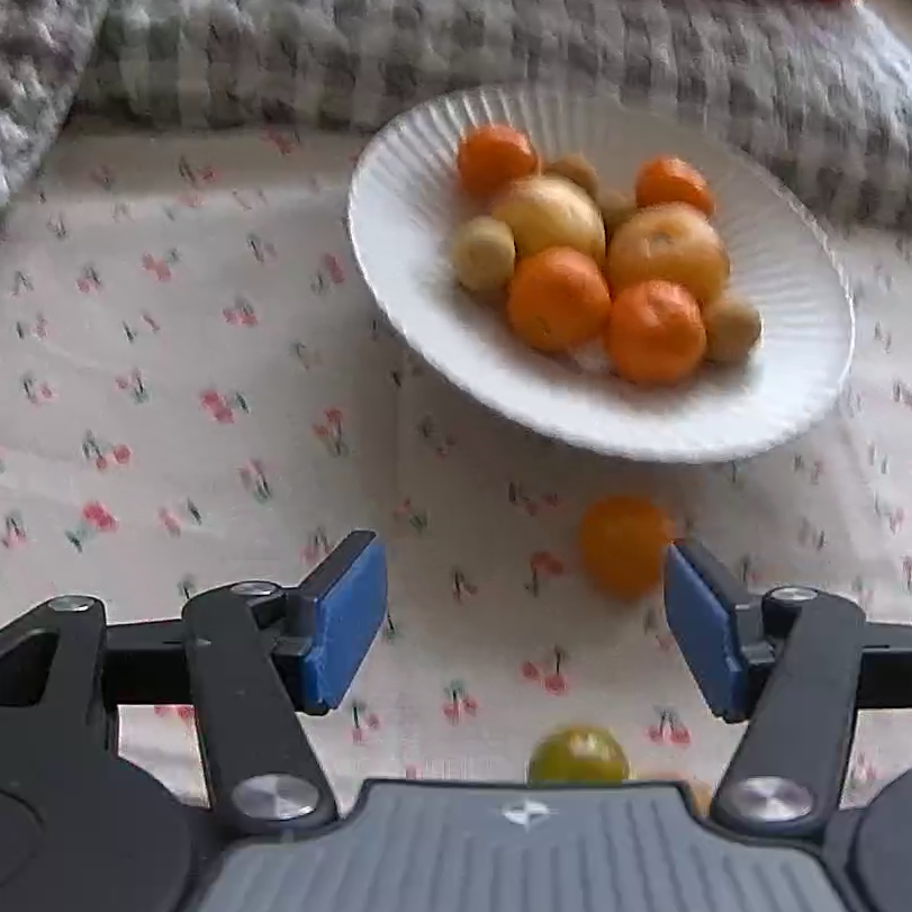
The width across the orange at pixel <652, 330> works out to 3.7 centimeters.
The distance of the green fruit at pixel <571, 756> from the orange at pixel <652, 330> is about 15.4 centimeters.
